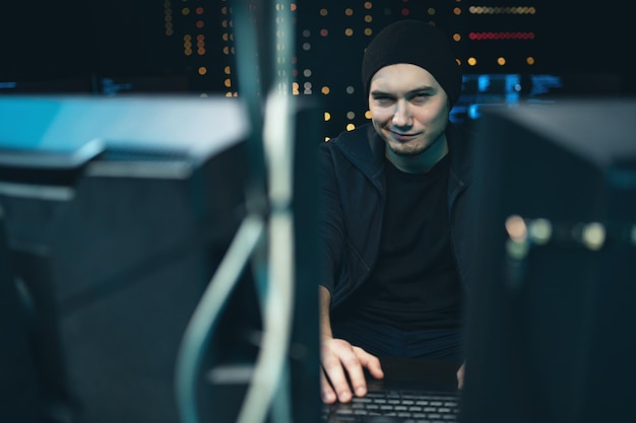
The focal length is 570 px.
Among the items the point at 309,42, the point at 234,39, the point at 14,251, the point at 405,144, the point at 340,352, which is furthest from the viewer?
the point at 309,42

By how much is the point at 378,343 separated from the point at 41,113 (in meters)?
1.17

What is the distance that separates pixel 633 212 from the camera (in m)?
0.36

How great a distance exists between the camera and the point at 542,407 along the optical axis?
0.42 meters

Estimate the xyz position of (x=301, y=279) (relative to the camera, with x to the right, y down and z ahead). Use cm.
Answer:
(-1, 5, 42)

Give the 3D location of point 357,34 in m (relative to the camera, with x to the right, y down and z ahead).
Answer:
(0.14, -0.65, 2.08)

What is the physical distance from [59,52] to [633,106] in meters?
2.12

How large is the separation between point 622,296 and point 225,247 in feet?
0.86

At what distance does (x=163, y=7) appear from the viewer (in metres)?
2.38

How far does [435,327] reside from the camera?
4.91 ft

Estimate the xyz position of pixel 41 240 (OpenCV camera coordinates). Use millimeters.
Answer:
(-201, 21, 409)

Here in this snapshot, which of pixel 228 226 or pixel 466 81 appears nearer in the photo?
pixel 228 226

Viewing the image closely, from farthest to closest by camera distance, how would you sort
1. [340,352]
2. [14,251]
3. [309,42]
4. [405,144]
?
1. [309,42]
2. [405,144]
3. [340,352]
4. [14,251]

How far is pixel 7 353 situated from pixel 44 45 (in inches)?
73.0

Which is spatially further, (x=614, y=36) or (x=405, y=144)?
(x=614, y=36)

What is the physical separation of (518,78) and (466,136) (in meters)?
0.86

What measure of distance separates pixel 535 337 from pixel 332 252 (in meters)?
1.11

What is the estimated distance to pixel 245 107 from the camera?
14.2 inches

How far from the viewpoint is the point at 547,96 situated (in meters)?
2.34

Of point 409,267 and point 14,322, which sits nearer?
point 14,322

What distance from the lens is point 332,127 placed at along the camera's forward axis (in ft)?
6.95

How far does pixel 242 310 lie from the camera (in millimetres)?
386

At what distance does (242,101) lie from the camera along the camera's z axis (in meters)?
0.38
